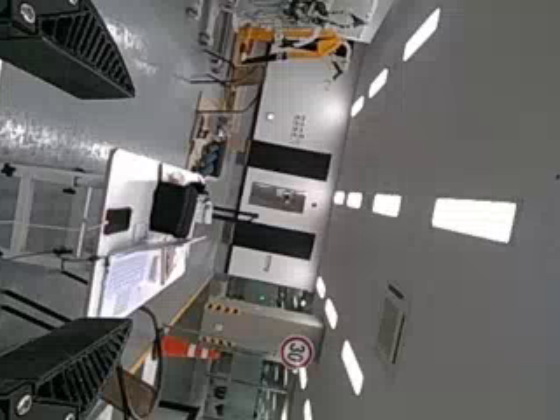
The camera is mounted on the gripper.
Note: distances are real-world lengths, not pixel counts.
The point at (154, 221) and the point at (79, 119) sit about 1.17 m from each other.
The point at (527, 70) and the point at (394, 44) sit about 4.25 m from each other.
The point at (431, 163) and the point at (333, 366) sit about 4.10 m from each other.
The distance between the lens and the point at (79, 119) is 2.22 m.
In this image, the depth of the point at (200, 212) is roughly 1.72 m.
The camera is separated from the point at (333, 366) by 6.52 m.
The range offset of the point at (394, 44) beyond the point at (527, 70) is 3.82 m.
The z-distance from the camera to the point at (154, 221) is 1.49 m.
